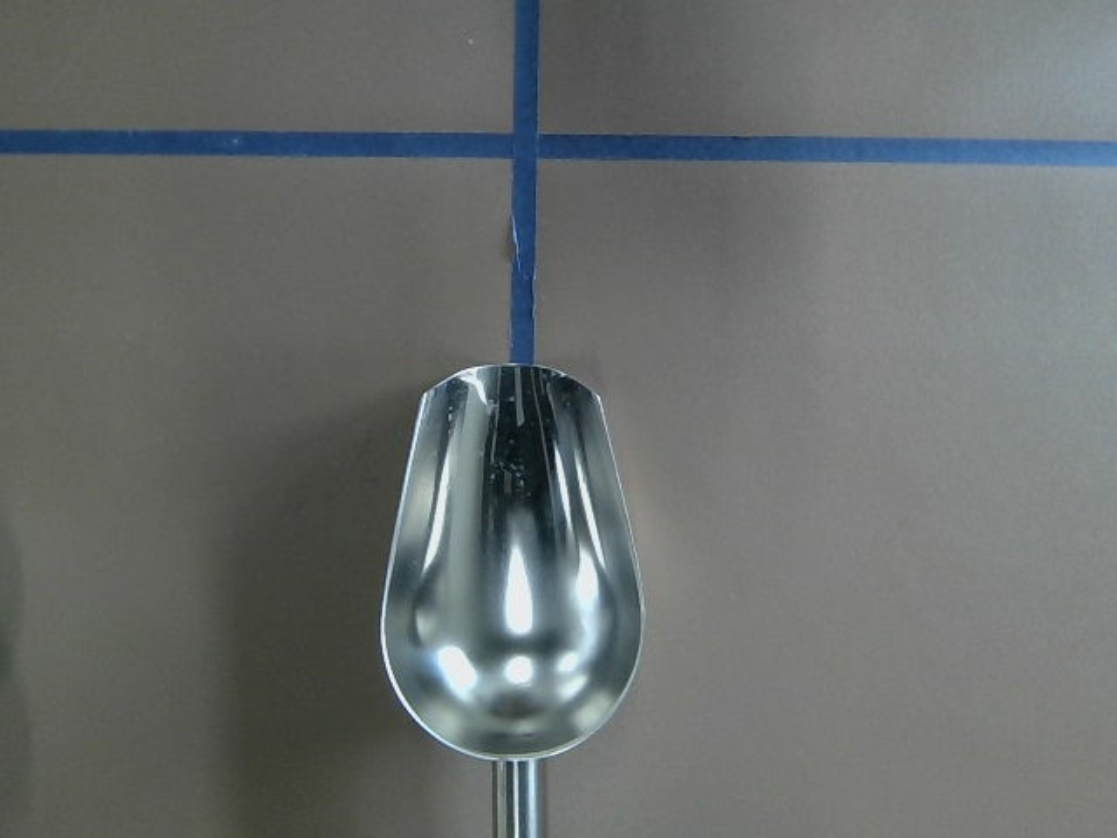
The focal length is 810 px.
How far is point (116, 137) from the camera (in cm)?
33.2
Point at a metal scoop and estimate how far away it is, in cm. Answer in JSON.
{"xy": [513, 606], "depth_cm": 31.1}
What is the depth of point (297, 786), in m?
0.344
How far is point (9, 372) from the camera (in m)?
0.336
